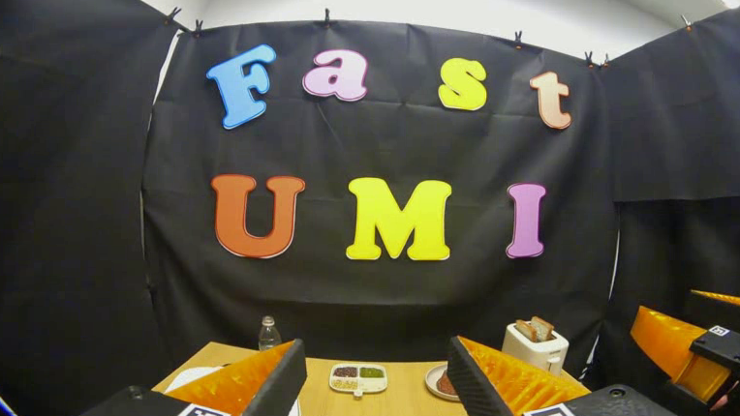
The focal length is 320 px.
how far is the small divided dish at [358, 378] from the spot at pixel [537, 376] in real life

Around 73.0 centimeters, point to point.

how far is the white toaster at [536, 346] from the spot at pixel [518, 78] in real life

Around 102.9 centimeters, point to point.

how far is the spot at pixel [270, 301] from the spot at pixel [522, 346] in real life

Around 73.6 centimeters, point to point.

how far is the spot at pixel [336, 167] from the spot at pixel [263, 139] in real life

Around 26.3 centimeters, point to point.

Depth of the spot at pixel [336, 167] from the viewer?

I'd estimate 96.2 centimeters.

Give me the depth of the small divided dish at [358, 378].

67.7 centimeters or so.

